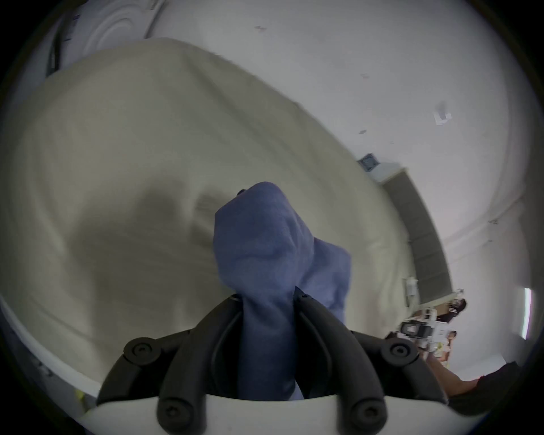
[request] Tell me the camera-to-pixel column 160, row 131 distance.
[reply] 170 millimetres
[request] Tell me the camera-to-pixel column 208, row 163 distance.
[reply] 203 millimetres
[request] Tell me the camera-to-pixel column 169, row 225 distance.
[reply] 142 millimetres
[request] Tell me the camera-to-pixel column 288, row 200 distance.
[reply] 279 millimetres
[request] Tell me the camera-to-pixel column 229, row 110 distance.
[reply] 292 millimetres
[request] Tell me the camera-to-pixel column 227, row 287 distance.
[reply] 151 millimetres
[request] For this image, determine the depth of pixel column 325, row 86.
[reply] 735 millimetres
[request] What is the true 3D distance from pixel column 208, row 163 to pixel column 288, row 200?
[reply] 146 millimetres
